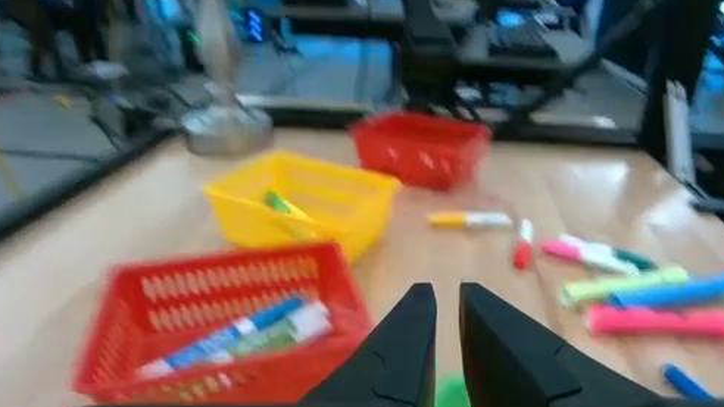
Question: Need depth of the point at (527,387) from the camera. Answer in m. Digits only.
Answer: 0.062

Question: Less than 0.045 m between the lens and the point at (424,306)? Yes or no?
Answer: No.

Question: What distance is the point at (320,113) from the camera at in m? Digits only.
Answer: 0.825

Question: How far from the point at (683,249) is the point at (424,306) in m? Digits only.
Answer: 0.479

Question: Depth-wise, which is further back, the point at (573,174) or the point at (417,88)?
Answer: point at (417,88)

Question: What's the z-distance of the point at (683,249) from the camera in m? Digits only.
Answer: 0.453

